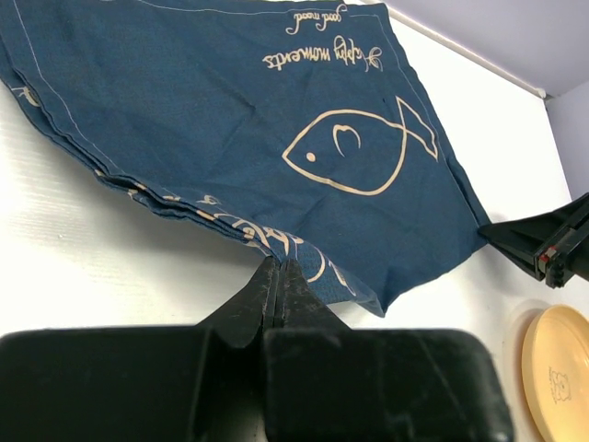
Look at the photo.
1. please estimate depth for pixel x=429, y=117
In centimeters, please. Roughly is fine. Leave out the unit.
49
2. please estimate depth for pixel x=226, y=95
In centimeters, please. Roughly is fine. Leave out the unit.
32
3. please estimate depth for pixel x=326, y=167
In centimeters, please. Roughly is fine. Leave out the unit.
37
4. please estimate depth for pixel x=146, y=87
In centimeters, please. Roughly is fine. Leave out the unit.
28
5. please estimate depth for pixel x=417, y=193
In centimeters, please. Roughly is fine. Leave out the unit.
43
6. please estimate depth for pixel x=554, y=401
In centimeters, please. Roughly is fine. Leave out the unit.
44
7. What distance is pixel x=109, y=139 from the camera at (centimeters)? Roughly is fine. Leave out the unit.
25
